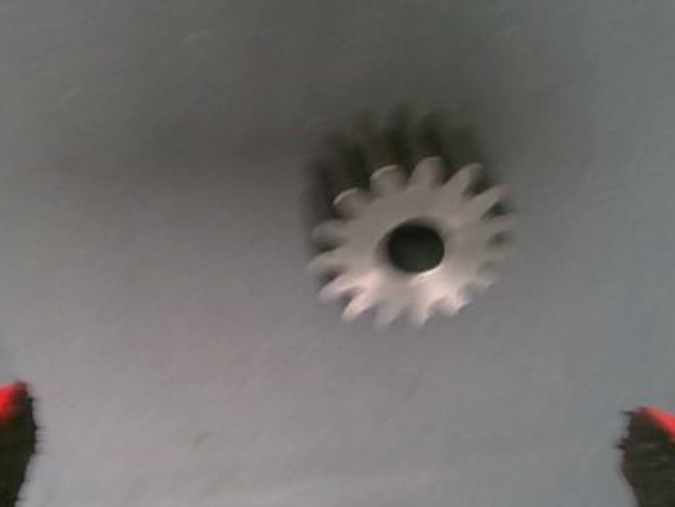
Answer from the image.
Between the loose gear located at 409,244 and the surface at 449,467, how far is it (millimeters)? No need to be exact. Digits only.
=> 110
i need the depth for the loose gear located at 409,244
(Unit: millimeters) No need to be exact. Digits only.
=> 156
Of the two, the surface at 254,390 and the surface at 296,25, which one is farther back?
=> surface at 254,390
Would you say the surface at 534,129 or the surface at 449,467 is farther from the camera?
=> surface at 449,467
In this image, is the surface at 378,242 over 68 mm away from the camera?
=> yes
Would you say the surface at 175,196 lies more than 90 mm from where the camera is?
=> yes
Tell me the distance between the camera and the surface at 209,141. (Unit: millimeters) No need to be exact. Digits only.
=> 160
